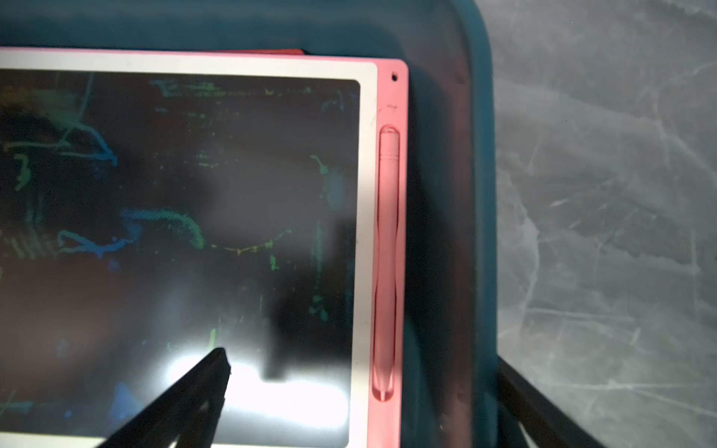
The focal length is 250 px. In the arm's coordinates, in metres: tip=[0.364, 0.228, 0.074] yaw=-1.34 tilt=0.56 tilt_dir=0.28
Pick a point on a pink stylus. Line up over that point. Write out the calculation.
Pink stylus: at (384, 338)
Where the gripper would land: (354, 341)
Offset right in the picture ≈ 0.014 m
Offset up in the picture ≈ 0.002 m
Picture right, in the arm's axes = (cos(yaw), sin(yaw)) = (cos(-1.34), sin(-1.34)) = (0.229, -0.973)
Picture up, in the arm's axes = (-sin(yaw), cos(yaw)) = (0.973, 0.229)
Move = offset right × picture right + offset up × picture up = 0.014 × (0.229, -0.973) + 0.002 × (0.973, 0.229) = (0.005, -0.013) m
New position = tip + move = (0.364, 0.228) + (0.005, -0.013) = (0.369, 0.215) m
Distance to move = √(0.005² + (-0.013)²) = 0.014 m
Already lined up (within 0.02 m)? 0.014 < 0.02, so yes
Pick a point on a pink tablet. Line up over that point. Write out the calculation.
Pink tablet: at (202, 184)
Where the gripper would land: (354, 341)
Offset right in the picture ≈ -0.073 m
Offset up in the picture ≈ 0.069 m
Picture right, in the arm's axes = (cos(yaw), sin(yaw)) = (cos(-1.34), sin(-1.34)) = (0.229, -0.973)
Picture up, in the arm's axes = (-sin(yaw), cos(yaw)) = (0.973, 0.229)
Move = offset right × picture right + offset up × picture up = -0.073 × (0.229, -0.973) + 0.069 × (0.973, 0.229) = (0.050, 0.087) m
New position = tip + move = (0.364, 0.228) + (0.050, 0.087) = (0.414, 0.315) m
Distance to move = √(0.050² + 0.087²) = 0.100 m
Already lined up (within 0.02 m)? 0.100 ≥ 0.02, so no
